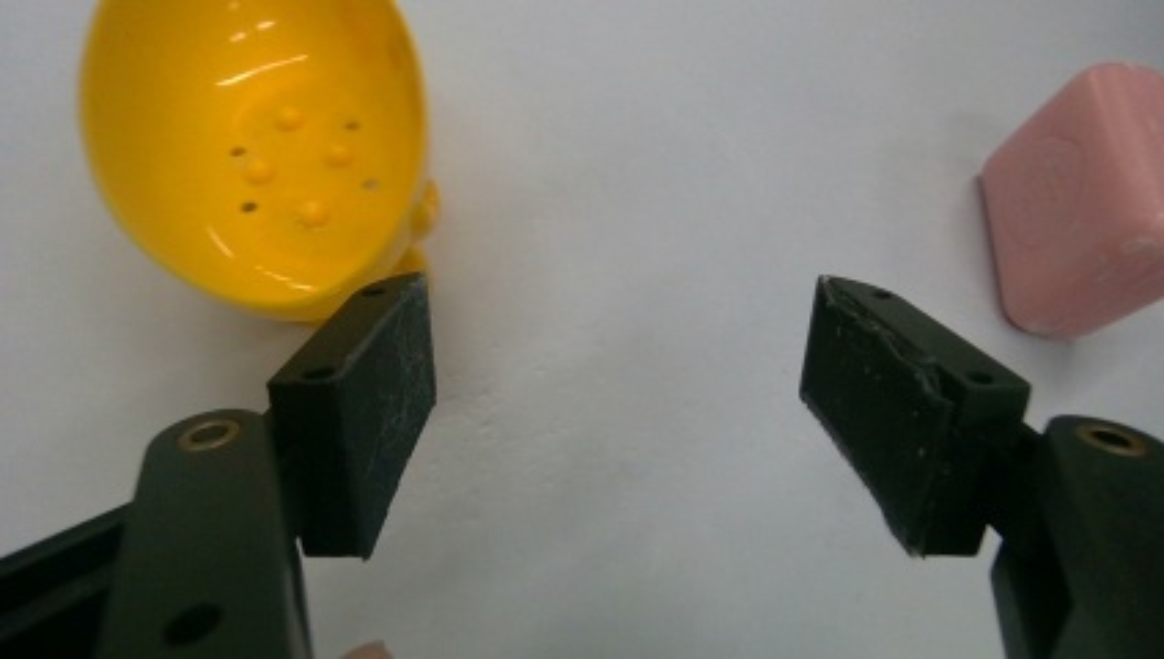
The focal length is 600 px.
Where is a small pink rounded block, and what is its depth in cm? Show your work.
Pixel: (1072, 177)
Opposite edges: (1072, 81), (1072, 336)
Size in pixels = 336 - 81 = 255 px
Actual size ≈ 8.4 cm
Distance = focal length · actual size / size in pixels = 600 · 8.4 / 255 = 19.8 cm
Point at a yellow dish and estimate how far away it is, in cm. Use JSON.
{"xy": [256, 127], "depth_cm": 17.0}
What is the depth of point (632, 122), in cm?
22.4
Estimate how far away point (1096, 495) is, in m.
0.060
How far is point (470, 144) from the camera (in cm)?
20.8
